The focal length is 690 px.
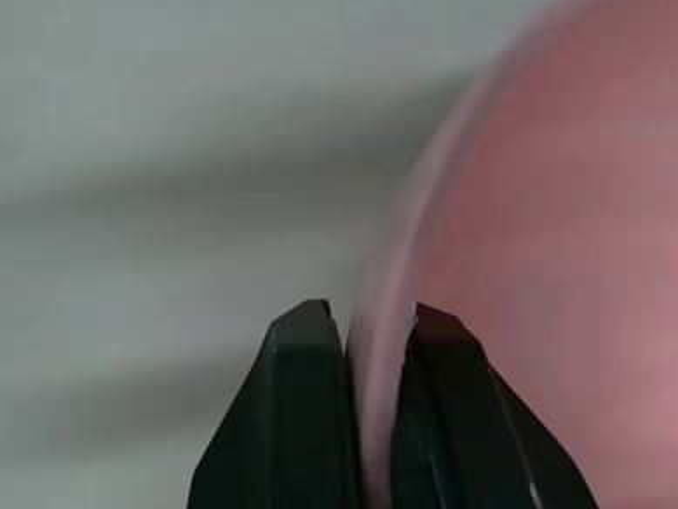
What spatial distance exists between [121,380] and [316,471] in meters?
0.09

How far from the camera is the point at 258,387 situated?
7.0 cm

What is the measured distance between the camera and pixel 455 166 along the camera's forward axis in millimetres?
75

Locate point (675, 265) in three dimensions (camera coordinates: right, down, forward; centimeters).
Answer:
(6.5, 0.2, 13.7)

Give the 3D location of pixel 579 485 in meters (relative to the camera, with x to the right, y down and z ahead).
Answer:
(0.023, 0.022, 0.067)

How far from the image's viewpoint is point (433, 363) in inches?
2.88

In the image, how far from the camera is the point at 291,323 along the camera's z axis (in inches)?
3.10

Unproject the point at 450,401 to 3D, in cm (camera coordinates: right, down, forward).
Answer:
(1.1, 1.5, 7.0)

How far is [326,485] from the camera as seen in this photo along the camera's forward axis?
6.1 cm

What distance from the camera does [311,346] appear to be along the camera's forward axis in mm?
74

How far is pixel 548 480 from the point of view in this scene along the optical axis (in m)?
0.07

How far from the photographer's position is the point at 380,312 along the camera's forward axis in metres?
0.07

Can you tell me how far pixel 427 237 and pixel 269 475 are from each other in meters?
0.03

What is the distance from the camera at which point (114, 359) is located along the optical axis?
14.0 cm

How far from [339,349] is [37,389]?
8.9 cm
